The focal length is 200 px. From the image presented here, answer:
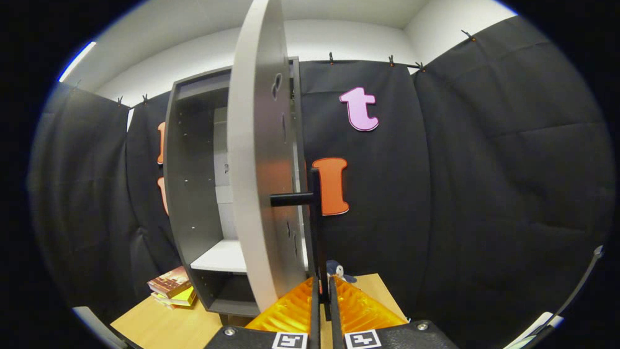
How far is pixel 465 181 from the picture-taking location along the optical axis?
2.403 feet

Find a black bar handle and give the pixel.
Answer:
(315, 212)

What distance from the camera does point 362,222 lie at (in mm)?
862

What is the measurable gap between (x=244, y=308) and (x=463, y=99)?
53.62 inches

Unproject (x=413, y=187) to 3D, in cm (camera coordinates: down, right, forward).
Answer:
(5.9, 47.5, 85.5)

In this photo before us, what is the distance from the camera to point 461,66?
0.70 meters

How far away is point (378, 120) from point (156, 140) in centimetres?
115.7

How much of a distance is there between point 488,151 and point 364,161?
604mm

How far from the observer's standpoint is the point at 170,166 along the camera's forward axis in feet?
1.58

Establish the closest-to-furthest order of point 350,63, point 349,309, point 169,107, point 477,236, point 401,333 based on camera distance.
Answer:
1. point 401,333
2. point 349,309
3. point 169,107
4. point 477,236
5. point 350,63

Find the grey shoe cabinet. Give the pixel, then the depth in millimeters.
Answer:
(193, 181), 596 millimeters

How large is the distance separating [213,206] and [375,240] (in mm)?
717

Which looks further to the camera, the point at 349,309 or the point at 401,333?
the point at 349,309

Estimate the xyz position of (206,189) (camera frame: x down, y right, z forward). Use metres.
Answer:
(0.052, -0.375, 0.672)

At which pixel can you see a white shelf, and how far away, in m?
[221,256], 0.553 m

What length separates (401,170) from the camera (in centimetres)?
86.3

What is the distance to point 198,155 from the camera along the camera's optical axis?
0.64 metres

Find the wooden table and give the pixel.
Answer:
[169, 333]

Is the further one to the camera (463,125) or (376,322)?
(463,125)

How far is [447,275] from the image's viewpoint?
743 mm

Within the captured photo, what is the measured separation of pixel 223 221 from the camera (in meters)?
0.73
